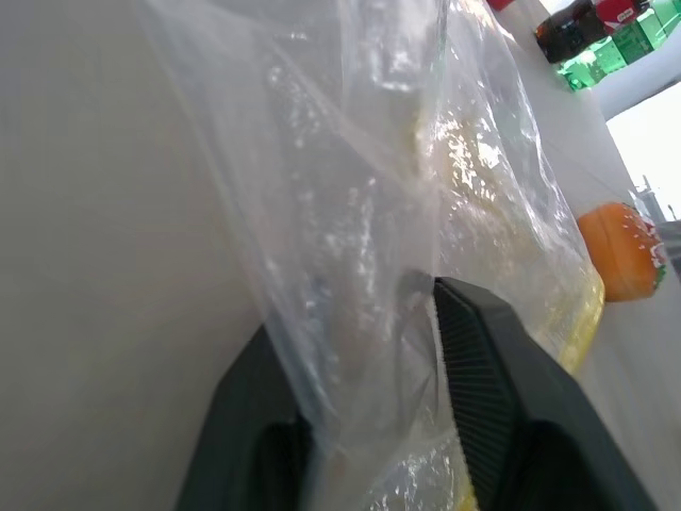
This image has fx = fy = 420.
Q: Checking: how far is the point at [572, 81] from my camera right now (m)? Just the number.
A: 0.580
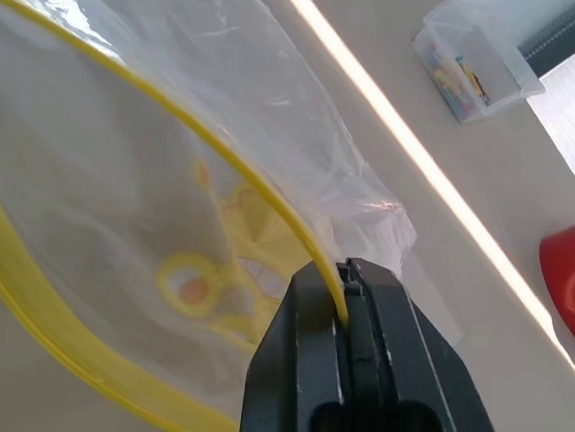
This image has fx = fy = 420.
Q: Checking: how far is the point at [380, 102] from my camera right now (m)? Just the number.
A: 0.315
